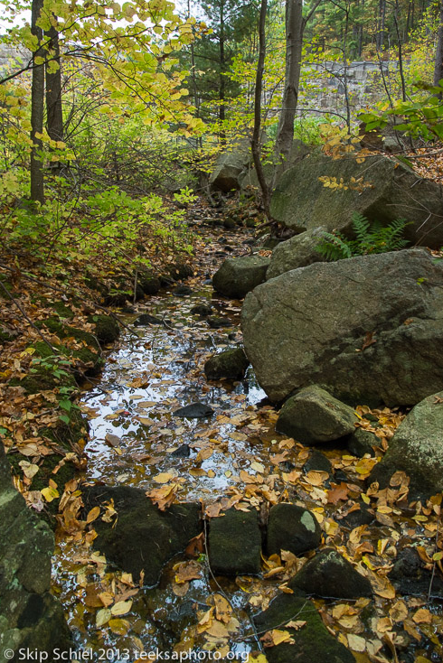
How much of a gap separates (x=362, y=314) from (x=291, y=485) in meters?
1.95

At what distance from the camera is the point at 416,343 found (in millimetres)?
4013

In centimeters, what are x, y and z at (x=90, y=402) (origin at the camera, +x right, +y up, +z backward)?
(-148, -80, -469)

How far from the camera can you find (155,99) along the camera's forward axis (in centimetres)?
369

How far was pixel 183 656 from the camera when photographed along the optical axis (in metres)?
2.26

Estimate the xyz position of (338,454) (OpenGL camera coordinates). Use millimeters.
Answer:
(1093, -1148, -3824)

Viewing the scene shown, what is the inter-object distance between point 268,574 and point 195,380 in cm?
279

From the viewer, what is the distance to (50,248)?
19.9 ft

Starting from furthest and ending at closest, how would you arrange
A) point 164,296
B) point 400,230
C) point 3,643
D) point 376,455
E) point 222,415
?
1. point 164,296
2. point 400,230
3. point 222,415
4. point 376,455
5. point 3,643

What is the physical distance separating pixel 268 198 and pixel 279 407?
27.2 ft

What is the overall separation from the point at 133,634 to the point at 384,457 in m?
2.21

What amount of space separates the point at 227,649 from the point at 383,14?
3897cm

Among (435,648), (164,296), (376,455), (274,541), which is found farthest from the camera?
(164,296)

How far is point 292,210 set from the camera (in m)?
8.89

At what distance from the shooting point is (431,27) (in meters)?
19.5

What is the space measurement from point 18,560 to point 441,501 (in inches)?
108

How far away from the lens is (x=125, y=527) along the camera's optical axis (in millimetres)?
2905

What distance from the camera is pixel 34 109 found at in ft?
18.1

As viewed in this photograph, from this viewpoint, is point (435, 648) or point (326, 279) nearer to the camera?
point (435, 648)

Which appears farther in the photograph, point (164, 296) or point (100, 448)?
point (164, 296)

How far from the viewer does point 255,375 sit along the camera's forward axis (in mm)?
5009

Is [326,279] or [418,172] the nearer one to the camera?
[326,279]

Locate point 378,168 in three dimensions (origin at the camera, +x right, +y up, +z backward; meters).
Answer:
(2.38, 2.48, -6.11)
